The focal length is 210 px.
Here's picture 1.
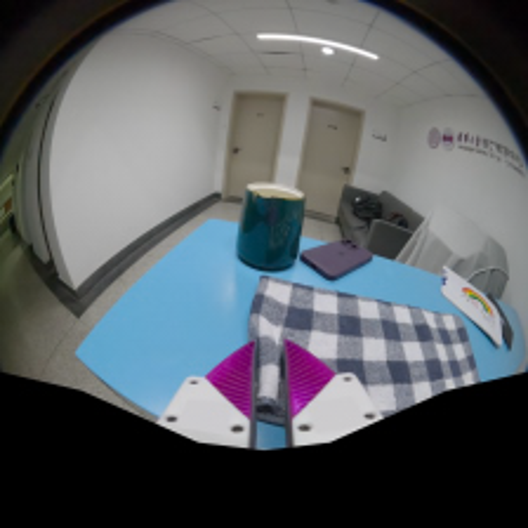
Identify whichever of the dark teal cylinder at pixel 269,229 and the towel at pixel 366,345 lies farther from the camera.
The dark teal cylinder
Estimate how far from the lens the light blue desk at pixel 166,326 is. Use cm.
20.0 cm
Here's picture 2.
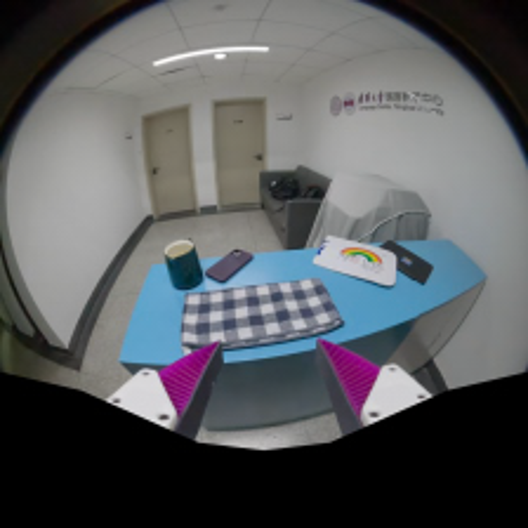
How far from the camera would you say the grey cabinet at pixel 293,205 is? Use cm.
189.5 cm
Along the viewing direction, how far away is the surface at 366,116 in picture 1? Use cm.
244.0 cm
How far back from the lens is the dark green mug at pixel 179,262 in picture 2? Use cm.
52.4 cm
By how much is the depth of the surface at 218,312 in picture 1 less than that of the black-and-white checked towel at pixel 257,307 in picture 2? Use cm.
26.7 cm
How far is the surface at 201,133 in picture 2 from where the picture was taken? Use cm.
292.4 cm
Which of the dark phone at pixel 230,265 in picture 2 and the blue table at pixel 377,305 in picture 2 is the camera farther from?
The dark phone
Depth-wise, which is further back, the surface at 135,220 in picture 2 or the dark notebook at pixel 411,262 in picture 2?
The surface at 135,220 in picture 2
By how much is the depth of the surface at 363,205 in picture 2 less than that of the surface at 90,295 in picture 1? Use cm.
20.7 cm
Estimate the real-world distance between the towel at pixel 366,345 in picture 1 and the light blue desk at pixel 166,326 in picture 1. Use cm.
22.1 cm
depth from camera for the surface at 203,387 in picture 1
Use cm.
8.8 cm
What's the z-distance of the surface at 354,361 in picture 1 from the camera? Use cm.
17.6 cm
